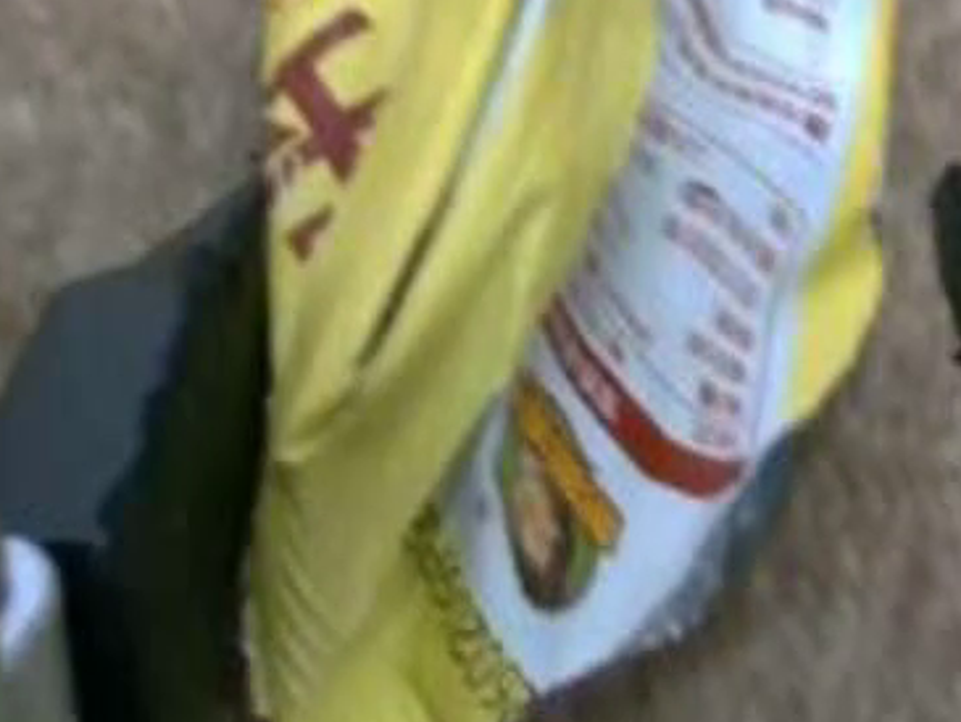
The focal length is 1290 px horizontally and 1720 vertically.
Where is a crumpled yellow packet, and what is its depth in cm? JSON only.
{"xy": [572, 193], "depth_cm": 11.5}
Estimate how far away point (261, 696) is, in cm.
10.8
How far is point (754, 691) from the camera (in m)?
0.126
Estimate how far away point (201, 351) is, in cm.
9.7
